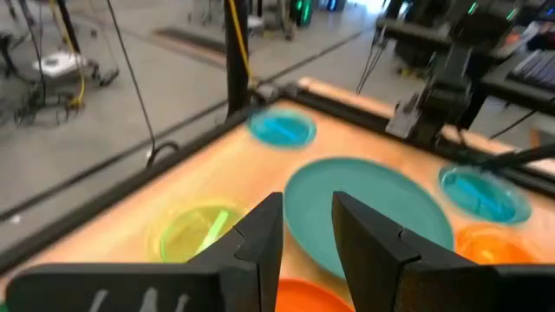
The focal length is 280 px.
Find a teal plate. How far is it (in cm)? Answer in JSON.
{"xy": [280, 126], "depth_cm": 65.4}
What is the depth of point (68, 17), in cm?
237.4
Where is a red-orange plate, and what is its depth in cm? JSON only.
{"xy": [301, 297], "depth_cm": 32.6}
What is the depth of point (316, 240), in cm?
41.3
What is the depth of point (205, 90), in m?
2.70
